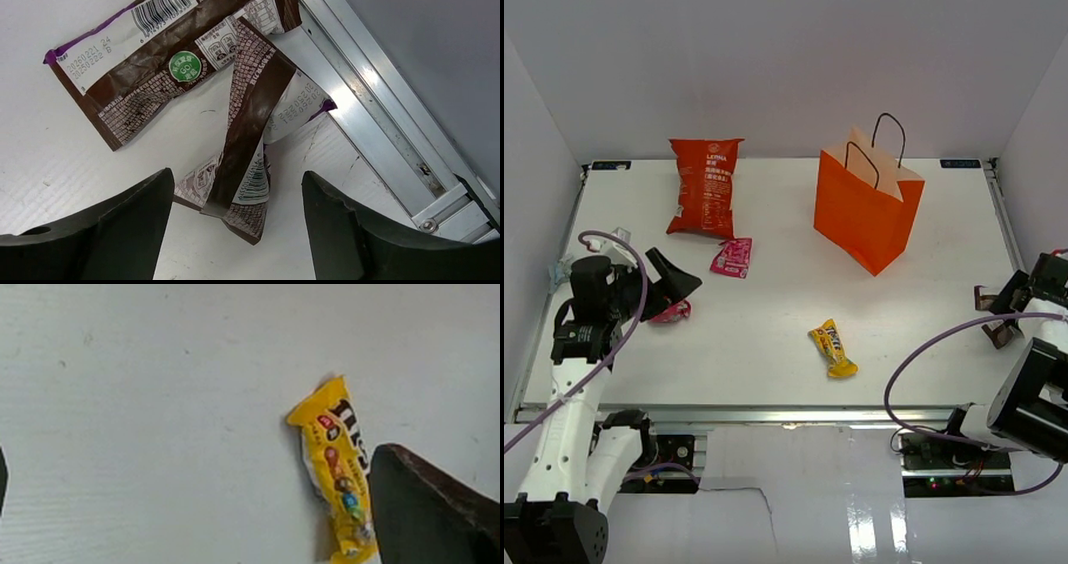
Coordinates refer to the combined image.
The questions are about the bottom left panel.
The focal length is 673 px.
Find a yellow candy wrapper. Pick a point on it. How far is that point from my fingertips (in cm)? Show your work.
Where the fingertips would meet: pixel (183, 456), depth ≈ 14.9 cm
Yellow candy wrapper: pixel (336, 469), depth ≈ 45.1 cm
Ahead = object depth − fingertip depth = 45.1 − 14.9 = 30.2 cm
Right of the fingertips ≈ 9.3 cm
Down from the fingertips ≈ 4.2 cm
Straight-line distance = √(ahead² + right² + down²) = √(30.2² + 9.3² + 4.2²) = 31.9 cm
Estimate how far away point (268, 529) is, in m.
0.439
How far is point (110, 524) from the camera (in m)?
0.358
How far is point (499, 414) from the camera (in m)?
0.651
